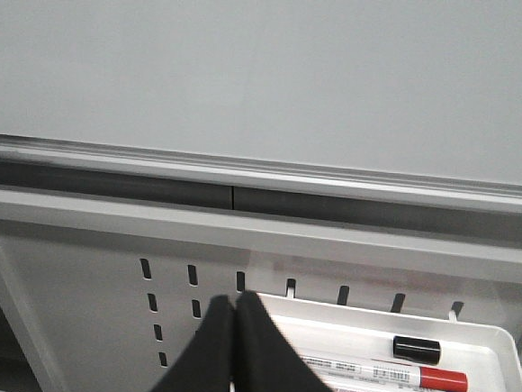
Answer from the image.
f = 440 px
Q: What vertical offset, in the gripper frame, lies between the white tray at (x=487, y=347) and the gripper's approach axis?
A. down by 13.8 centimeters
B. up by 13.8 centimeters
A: A
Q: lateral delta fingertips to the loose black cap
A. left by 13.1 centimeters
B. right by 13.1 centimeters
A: B
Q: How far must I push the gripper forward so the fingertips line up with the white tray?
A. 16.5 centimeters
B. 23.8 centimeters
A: A
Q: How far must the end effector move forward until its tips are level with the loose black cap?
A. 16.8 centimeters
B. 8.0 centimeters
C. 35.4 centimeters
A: A
